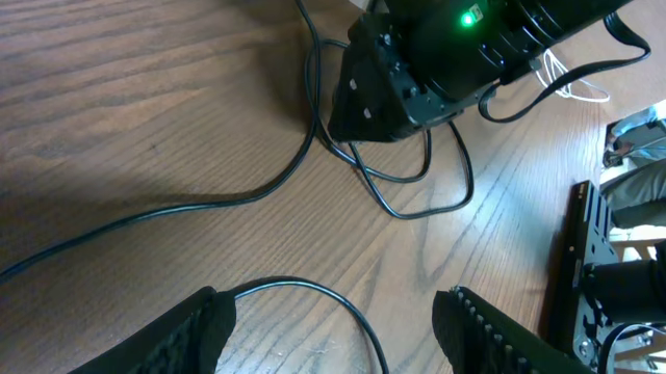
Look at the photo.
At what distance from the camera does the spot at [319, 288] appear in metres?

0.230 meters.

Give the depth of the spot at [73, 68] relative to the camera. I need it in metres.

0.197 meters.

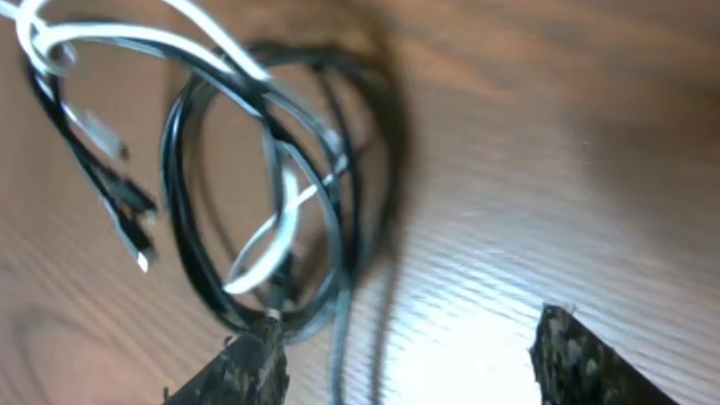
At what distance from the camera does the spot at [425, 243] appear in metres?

0.187 meters.

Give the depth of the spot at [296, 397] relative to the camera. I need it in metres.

0.223 meters.

